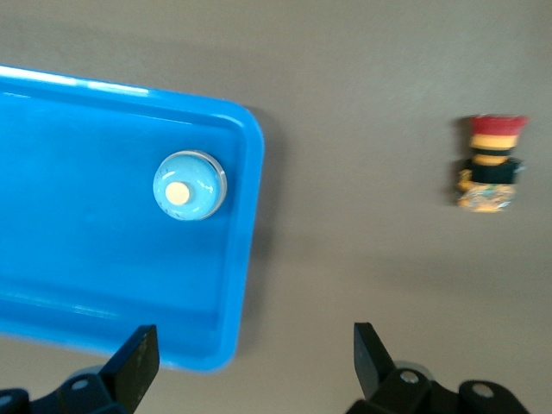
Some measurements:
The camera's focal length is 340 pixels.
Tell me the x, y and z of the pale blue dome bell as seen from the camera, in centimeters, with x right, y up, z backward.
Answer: -7.2, 2.4, -27.6
